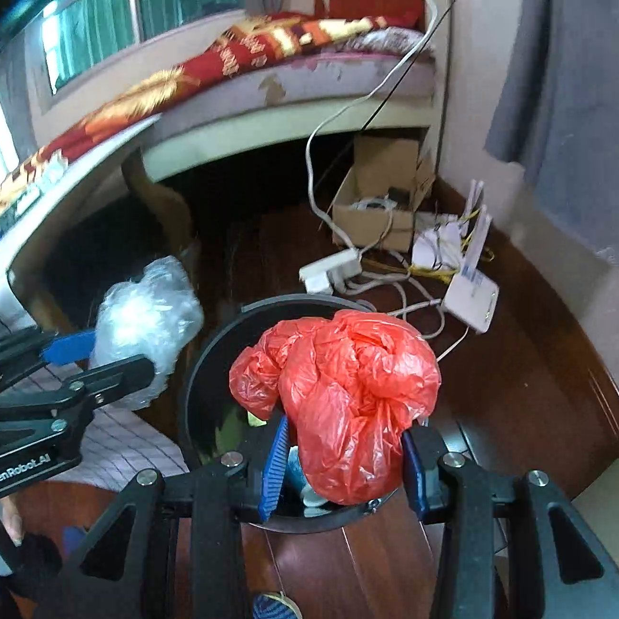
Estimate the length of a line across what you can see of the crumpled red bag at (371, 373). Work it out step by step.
Physical size: about 5.5 cm
Opposite edges: (297, 438), (418, 333)
Apparent size = sqrt((418 - 297)^2 + (438 - 333)^2) = 160 px
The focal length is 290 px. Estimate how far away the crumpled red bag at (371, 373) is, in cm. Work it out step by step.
Depth = focal length * physical size / apparent size = 290 * 5.5 / 160 = 10.0 cm
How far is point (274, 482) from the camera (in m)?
0.08
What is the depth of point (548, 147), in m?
0.26
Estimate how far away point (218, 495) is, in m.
0.06
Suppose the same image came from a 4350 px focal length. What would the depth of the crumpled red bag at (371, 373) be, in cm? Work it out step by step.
Depth = focal length * physical size / apparent size = 4350 * 5.5 / 160 = 149.5 cm
